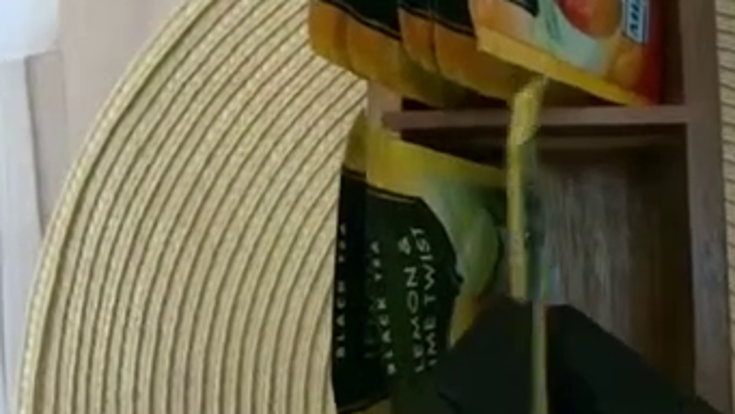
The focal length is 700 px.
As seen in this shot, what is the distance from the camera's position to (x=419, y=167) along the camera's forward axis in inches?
5.41

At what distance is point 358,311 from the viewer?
0.407ft

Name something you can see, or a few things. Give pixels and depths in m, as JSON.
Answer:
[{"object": "dark green-and-yellow sachet", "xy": [408, 283], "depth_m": 0.129}]

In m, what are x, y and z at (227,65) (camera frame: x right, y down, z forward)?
(-0.042, -0.044, 0.225)

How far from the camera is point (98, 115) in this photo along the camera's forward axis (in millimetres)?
233

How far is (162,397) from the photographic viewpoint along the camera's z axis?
8.45 inches

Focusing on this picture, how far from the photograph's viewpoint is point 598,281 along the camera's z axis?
7.27 inches

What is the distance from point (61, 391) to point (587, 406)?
0.625 feet

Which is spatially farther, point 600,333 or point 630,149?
point 630,149

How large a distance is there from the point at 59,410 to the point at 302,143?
0.11 meters

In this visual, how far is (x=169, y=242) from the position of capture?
0.22 metres

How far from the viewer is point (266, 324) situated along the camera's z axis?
0.21 meters

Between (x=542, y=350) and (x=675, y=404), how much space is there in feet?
0.09

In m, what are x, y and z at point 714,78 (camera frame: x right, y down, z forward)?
(0.078, -0.029, 0.148)

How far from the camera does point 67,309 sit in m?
0.23

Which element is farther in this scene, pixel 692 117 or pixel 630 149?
pixel 630 149

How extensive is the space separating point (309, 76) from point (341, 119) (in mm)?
17

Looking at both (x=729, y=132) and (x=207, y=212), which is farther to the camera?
(x=207, y=212)
